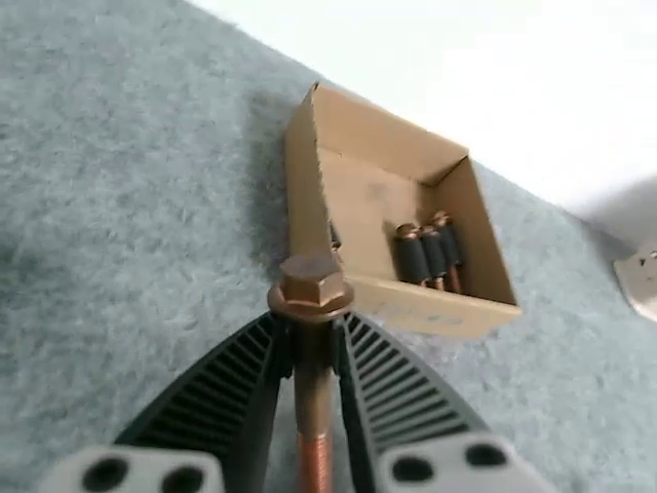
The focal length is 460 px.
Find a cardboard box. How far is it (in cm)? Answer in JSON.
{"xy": [368, 169], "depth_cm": 38.7}
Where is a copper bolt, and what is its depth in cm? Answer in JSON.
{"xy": [313, 295], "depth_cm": 10.5}
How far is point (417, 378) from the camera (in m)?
0.092
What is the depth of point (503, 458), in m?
0.072
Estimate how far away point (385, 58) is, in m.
0.415
